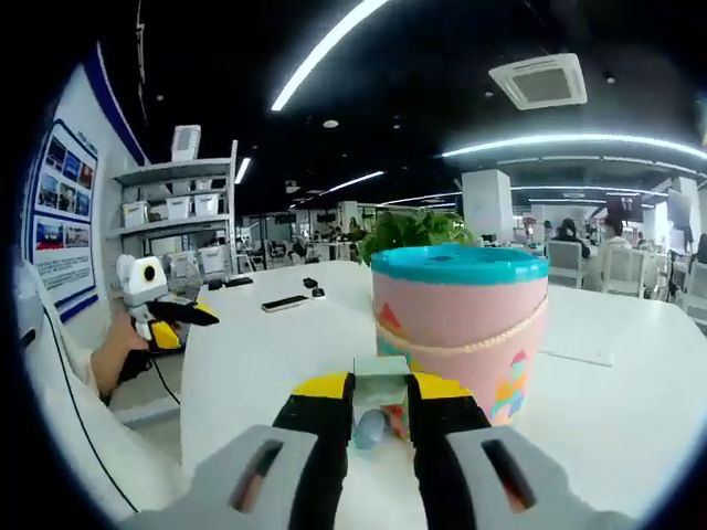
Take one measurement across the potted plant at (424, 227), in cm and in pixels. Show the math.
Actual size ≈ 31.6 cm
Opposite edges: (359, 242), (462, 219)
Size in the image = sqrt((462 - 359)^2 + (242 - 219)^2) = 106 px
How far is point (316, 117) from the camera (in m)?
2.729
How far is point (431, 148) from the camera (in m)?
3.852
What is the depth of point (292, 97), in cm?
201.2
